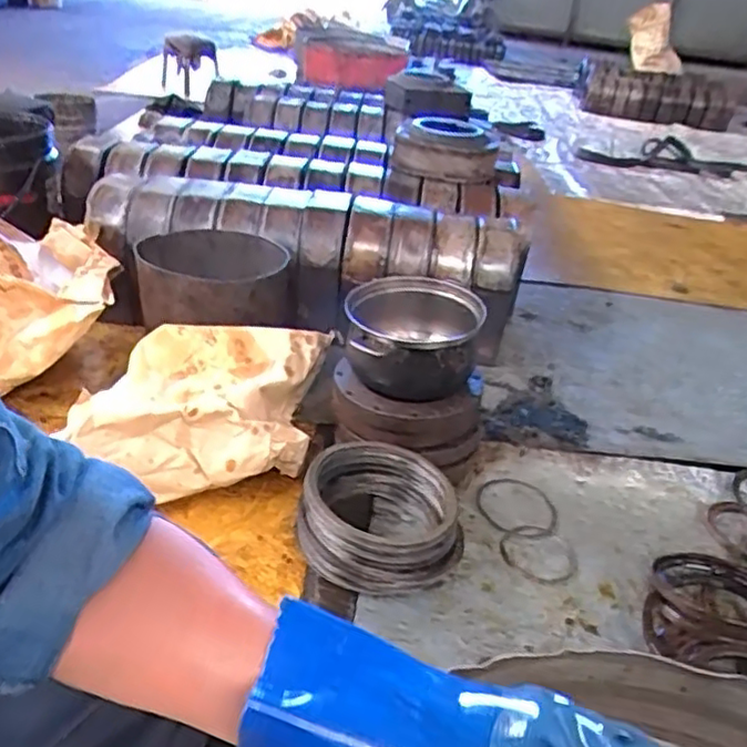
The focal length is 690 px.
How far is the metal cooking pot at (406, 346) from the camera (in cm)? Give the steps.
Endpoints: (343, 311), (486, 311)
Real size ≈ 24.4 cm
Apparent size = 486 - 343 = 143 px
Depth = focal length * real size / apparent size = 690 * 24.4 / 143 = 117.7 cm
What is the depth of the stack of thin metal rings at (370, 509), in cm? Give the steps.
Endpoints: (296, 524), (461, 525)
Real size ≈ 23.7 cm
Apparent size = sqrt((461 - 296)^2 + (525 - 524)^2) = 165 px
Depth = focal length * real size / apparent size = 690 * 23.7 / 165 = 99.1 cm
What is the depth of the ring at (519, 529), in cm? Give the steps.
Endpoints: (477, 509), (556, 509)
Real size ≈ 13.2 cm
Apparent size = 556 - 477 = 79 px
Depth = focal length * real size / apparent size = 690 * 13.2 / 79 = 115.3 cm
